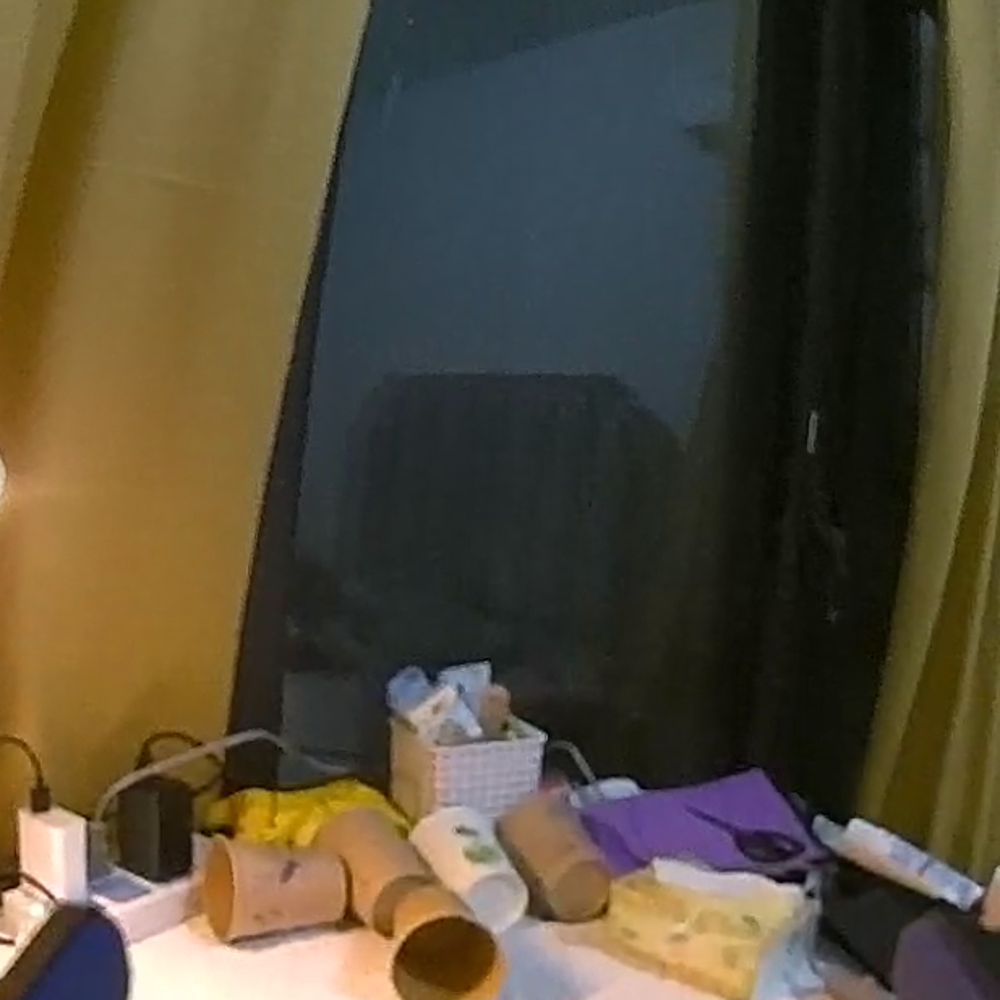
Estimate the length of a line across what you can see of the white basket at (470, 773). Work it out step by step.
Physical span ≈ 11.8 cm
Edges: (392, 771), (541, 769)
Apparent span = √((541 - 392)² + (771 - 769)²) = 149 px
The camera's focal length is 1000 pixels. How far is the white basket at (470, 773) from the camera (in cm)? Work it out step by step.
Depth = focal length × physical span / apparent span = 1000 × 11.8 / 149 = 79.2 cm
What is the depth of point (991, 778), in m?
1.22
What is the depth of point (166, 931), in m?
0.63
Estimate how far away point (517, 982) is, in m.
0.62
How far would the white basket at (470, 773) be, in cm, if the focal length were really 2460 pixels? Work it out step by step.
Depth = focal length × physical span / apparent span = 2460 × 11.8 / 149 = 194.8 cm
